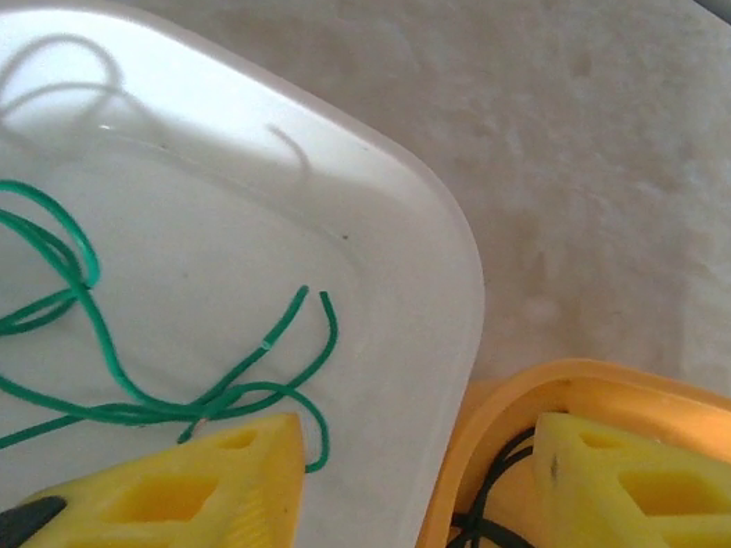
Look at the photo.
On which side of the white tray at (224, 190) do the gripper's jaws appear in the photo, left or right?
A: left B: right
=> B
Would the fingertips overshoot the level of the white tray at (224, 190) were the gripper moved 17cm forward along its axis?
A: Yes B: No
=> A
